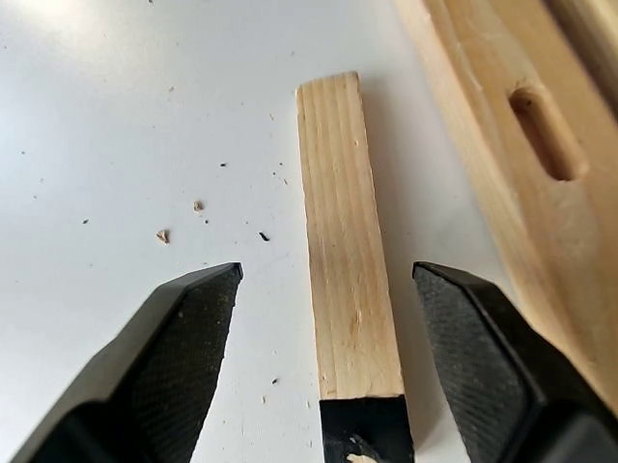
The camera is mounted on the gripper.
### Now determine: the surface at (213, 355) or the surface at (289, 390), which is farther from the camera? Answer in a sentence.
It would be the surface at (289, 390).

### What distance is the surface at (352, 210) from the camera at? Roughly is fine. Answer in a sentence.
It's 11 cm away.

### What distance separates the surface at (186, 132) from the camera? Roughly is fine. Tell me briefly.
Maybe 14 cm.

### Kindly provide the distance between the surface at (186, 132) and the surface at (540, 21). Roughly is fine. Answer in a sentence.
The distance is about 14 cm.

